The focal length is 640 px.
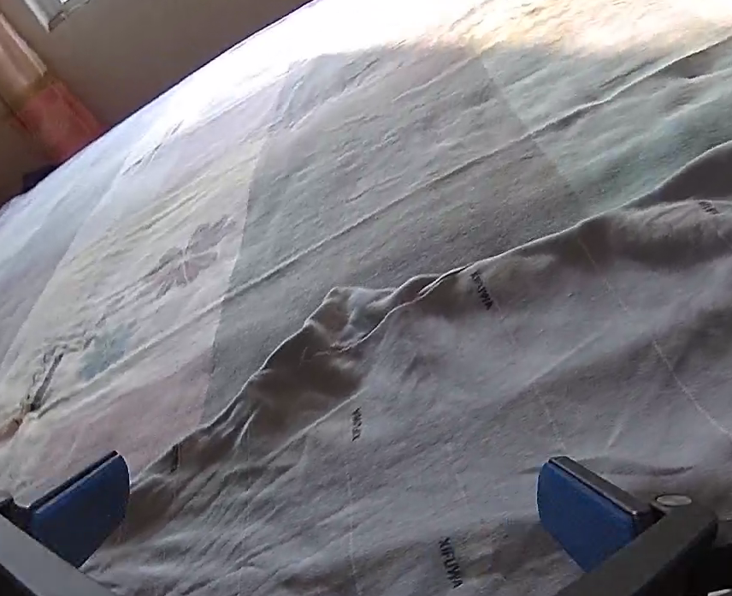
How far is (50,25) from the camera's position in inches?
93.81

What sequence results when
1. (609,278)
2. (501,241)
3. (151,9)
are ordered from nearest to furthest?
(609,278), (501,241), (151,9)

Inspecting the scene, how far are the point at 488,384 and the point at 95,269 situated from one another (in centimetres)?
53.8

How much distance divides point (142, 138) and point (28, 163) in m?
1.905

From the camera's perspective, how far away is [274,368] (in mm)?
303

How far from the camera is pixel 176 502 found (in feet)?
0.903

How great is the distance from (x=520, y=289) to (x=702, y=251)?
0.079 metres

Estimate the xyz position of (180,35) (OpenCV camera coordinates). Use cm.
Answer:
(-77.1, -110.7, 243.4)

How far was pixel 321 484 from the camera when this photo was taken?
0.242 m

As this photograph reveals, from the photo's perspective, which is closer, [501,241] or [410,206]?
[501,241]

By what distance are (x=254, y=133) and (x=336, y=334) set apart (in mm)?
452

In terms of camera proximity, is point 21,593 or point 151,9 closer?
point 21,593

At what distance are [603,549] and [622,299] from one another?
14.8 centimetres

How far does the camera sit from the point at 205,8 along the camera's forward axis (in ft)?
7.833

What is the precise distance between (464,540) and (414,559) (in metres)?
0.018

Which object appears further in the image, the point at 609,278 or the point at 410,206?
the point at 410,206

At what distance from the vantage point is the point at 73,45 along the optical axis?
242.5 centimetres

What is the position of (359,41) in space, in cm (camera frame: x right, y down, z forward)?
(-0.6, -33.3, 78.2)

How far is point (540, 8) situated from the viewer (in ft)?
1.777

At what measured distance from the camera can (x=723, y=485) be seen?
0.507ft

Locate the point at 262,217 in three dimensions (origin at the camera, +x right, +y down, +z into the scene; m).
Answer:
(-0.080, -0.062, 0.489)

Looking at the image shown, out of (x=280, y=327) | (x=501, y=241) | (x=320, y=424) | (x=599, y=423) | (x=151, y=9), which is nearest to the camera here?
(x=599, y=423)

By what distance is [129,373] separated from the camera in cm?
41.4
